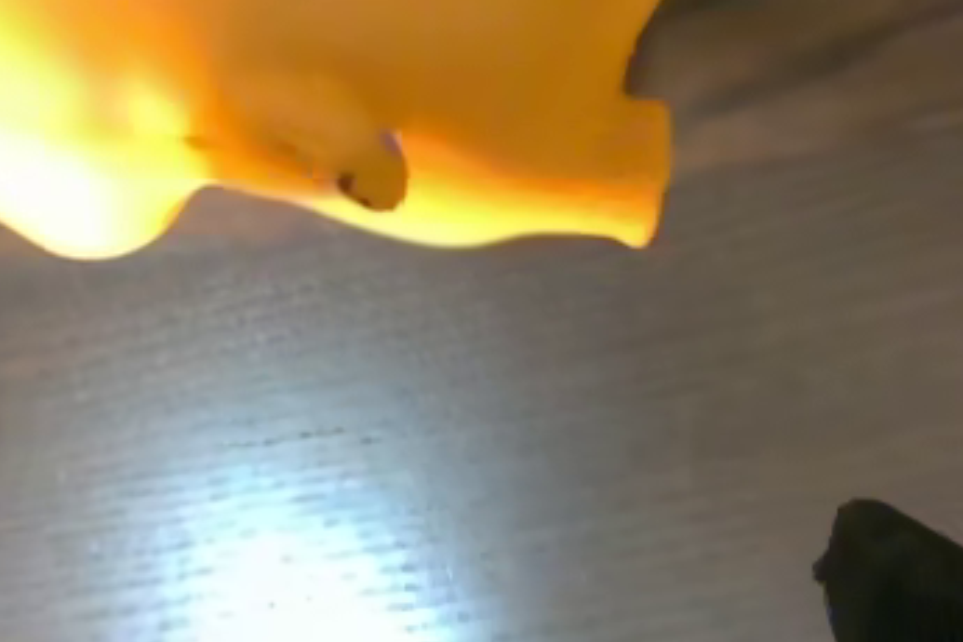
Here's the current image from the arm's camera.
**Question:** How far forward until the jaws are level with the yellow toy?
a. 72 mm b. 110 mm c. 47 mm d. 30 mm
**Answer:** a. 72 mm

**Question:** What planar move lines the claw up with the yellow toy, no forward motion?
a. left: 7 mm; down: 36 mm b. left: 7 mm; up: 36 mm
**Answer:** b. left: 7 mm; up: 36 mm

